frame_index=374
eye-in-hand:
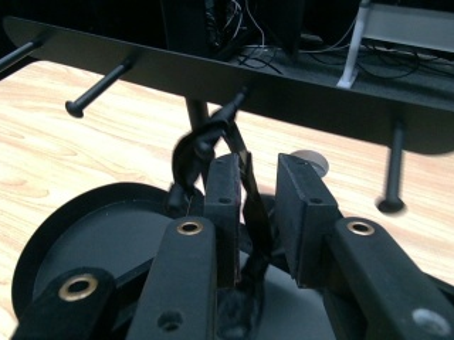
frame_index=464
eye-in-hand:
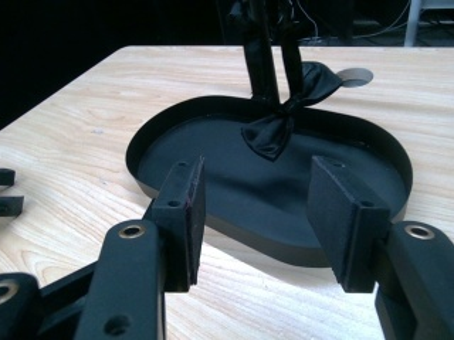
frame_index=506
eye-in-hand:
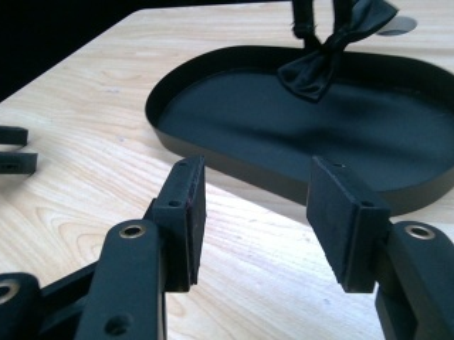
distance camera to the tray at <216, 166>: 26.2 centimeters
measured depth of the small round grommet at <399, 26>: 35.3 centimeters
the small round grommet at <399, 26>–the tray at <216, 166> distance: 28.2 centimeters
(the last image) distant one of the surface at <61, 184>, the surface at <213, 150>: the surface at <61, 184>
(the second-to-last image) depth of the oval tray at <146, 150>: 38.9 centimeters
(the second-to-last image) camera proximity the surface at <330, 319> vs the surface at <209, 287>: the surface at <330, 319>
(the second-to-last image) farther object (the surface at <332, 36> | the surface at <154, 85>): the surface at <332, 36>
